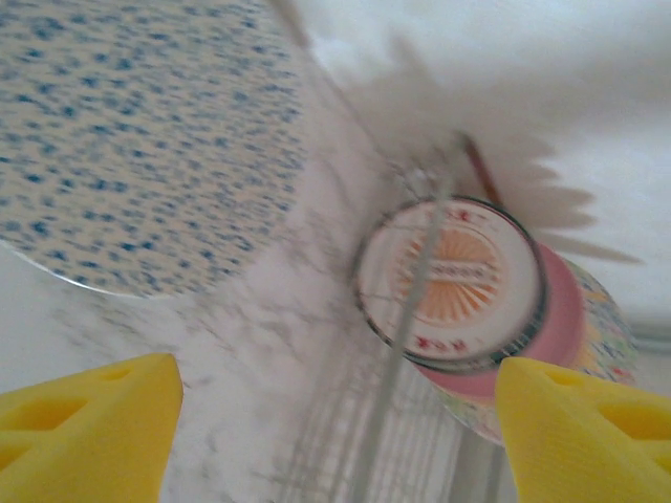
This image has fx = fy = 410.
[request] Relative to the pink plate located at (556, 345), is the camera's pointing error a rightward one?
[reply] no
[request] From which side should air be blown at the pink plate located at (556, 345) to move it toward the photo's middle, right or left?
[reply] right
